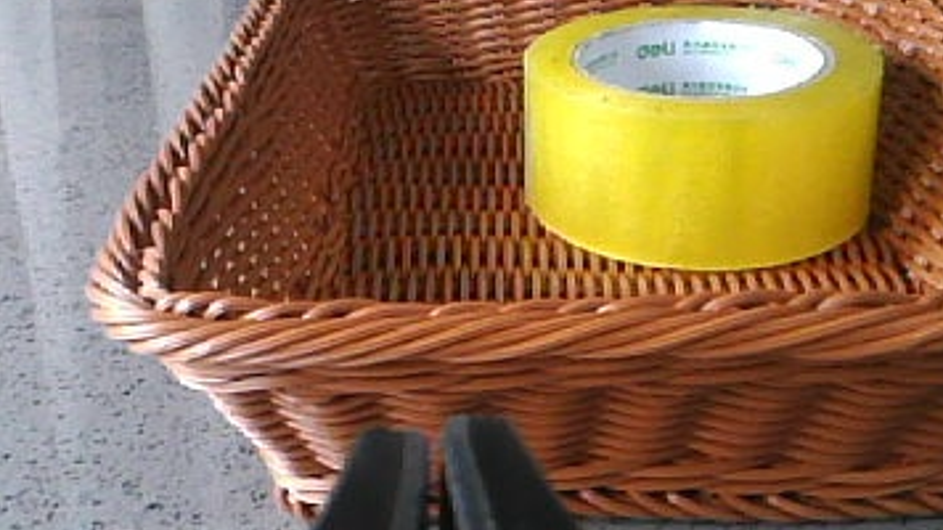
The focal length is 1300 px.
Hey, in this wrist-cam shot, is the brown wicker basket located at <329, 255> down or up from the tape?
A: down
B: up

A: down

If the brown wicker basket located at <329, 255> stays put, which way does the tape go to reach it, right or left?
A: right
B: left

B: left

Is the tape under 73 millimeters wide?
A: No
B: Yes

A: No

